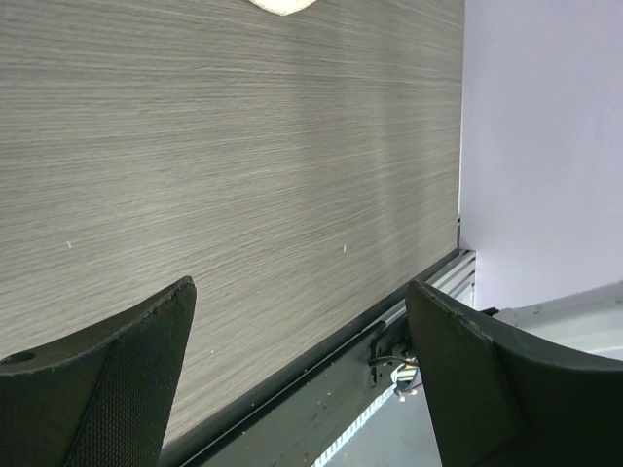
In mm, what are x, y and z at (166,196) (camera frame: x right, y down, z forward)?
(-104, -28, 272)

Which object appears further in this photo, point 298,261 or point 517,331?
point 298,261

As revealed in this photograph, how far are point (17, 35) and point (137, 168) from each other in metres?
0.090

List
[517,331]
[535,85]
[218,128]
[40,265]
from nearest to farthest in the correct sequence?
[517,331] < [40,265] < [218,128] < [535,85]

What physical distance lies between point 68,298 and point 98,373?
0.187 metres

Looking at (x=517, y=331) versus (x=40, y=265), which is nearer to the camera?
(x=517, y=331)

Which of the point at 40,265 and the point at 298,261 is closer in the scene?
the point at 40,265

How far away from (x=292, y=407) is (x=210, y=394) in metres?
0.118

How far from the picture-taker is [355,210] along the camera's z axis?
454mm

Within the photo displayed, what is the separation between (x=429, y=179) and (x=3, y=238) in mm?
535

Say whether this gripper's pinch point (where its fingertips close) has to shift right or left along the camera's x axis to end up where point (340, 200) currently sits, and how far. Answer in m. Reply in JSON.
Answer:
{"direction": "right", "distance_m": 0.034}

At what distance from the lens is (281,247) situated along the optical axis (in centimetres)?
36.7

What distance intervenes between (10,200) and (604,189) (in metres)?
0.790

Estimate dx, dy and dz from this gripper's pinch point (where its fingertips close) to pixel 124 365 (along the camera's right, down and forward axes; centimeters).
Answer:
(-4.0, 1.2, -6.1)

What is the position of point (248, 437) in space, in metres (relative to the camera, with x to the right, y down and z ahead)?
(-0.061, 0.194, 0.365)

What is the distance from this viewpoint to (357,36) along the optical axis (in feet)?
1.361

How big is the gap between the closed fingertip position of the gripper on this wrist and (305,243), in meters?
0.243

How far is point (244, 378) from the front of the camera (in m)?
0.352

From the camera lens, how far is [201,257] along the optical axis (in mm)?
300

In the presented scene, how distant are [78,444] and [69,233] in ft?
0.628

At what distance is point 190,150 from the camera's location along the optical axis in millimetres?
281

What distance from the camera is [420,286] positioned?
13.1 cm

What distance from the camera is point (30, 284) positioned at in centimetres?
21.6

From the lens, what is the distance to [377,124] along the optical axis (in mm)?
465

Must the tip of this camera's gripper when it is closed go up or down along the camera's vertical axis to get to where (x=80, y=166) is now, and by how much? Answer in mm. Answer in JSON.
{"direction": "up", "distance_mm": 60}

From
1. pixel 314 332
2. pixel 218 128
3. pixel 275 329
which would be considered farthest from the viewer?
pixel 314 332

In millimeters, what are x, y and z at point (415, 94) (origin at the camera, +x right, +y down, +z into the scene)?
(142, -195, 528)
